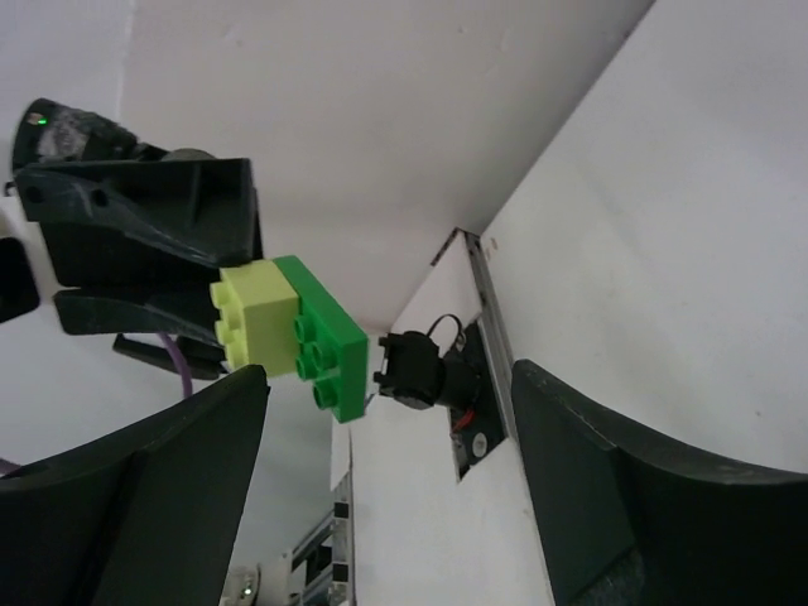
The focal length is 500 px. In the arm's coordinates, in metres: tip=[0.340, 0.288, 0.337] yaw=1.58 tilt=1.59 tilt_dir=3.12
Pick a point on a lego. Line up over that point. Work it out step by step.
Lego: at (332, 360)
Spot straight below the gripper: (389, 371)
Error right in the picture ≈ -0.008 m
Error up in the picture ≈ 0.004 m
Picture right, in the arm's axes = (cos(yaw), sin(yaw)) = (cos(1.58), sin(1.58)) = (-0.009, 1.000)
Picture up, in the arm's axes = (-sin(yaw), cos(yaw)) = (-1.000, -0.009)
Move = error right × picture right + error up × picture up = -0.008 × (-0.009, 1.000) + 0.004 × (-1.000, -0.009) = (-0.004, -0.008) m
Target = tip + move = (0.340, 0.288) + (-0.004, -0.008) = (0.336, 0.280) m
Length of the move = √((-0.004)² + (-0.008)²) = 0.009 m
Lined up to begin with (within 0.02 m)? 0.009 < 0.02, so yes
